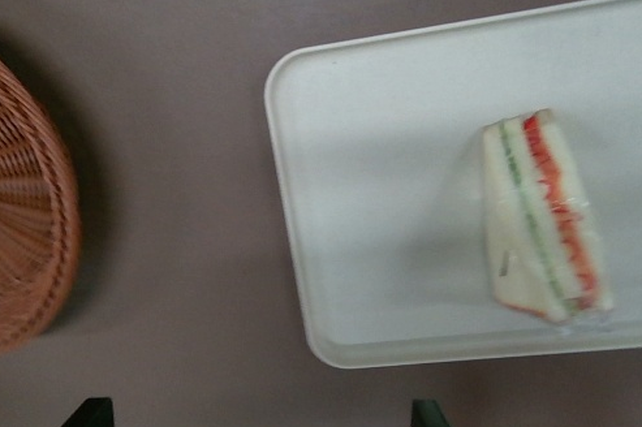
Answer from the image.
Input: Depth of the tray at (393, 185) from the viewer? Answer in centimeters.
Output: about 38.8 cm
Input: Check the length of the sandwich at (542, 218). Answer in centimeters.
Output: about 14.5 cm
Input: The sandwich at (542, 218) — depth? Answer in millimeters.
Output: about 324 mm
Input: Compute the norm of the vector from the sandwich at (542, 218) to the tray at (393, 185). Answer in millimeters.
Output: about 110 mm
